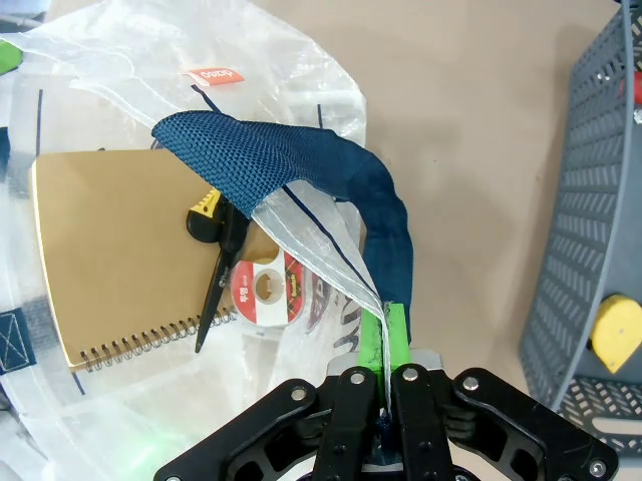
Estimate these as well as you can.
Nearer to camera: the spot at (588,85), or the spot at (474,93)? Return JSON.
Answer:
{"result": "spot at (588,85)"}
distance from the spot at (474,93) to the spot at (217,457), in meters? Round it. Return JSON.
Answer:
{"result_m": 0.24}
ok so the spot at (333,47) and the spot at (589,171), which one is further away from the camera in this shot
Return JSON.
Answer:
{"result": "spot at (333,47)"}
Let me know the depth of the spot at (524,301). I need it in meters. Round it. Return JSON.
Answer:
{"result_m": 0.22}
